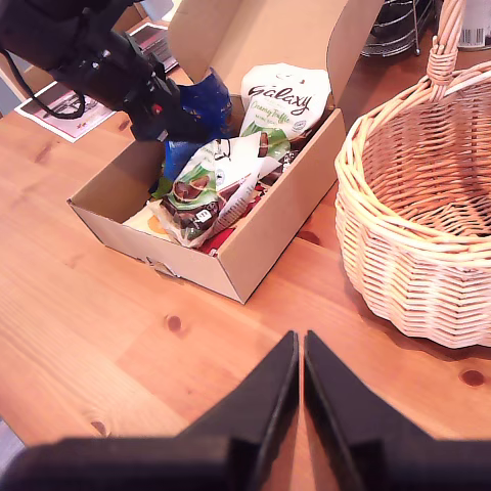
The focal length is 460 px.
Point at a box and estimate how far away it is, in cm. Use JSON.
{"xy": [230, 36], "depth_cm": 55.0}
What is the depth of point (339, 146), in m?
0.467
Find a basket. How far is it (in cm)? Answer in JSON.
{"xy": [476, 202], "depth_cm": 40.4}
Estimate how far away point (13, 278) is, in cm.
50.7
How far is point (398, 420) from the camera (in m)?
0.084
